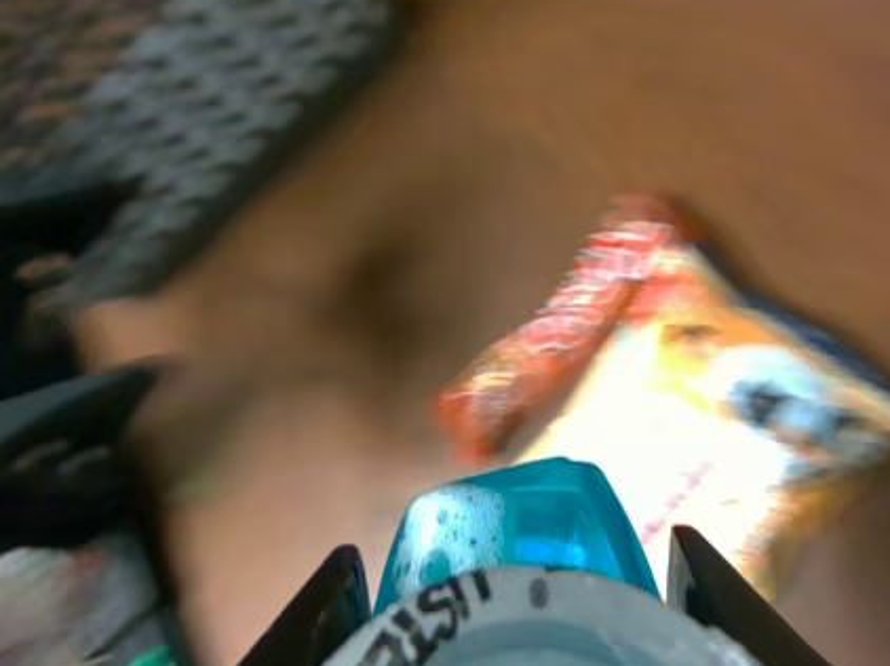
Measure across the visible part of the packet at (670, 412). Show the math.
Actual size ≈ 17.2 cm
Opposite edges: (541, 312), (819, 527)
Size in pixels = √((819 − 541)² + (527 − 312)²) = 351 px
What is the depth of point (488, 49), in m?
0.476
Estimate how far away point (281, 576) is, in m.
0.436
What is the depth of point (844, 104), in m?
0.357
